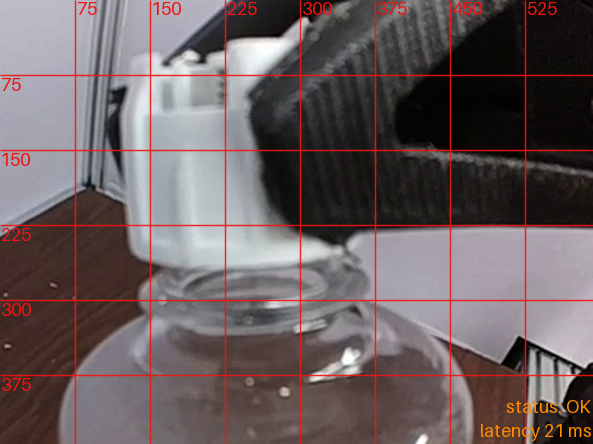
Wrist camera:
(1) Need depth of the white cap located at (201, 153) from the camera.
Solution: 0.057 m.
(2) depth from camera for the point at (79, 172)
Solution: 0.826 m.
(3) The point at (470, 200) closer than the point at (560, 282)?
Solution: Yes.
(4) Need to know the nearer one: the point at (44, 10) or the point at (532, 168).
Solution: The point at (532, 168).
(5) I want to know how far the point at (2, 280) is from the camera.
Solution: 0.576 m.
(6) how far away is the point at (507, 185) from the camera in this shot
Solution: 0.070 m.
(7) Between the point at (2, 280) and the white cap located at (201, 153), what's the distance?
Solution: 0.623 m.
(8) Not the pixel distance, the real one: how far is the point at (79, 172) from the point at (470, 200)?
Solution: 0.849 m.
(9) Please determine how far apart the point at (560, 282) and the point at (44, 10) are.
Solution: 0.767 m.
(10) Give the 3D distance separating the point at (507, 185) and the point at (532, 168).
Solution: 0.005 m.
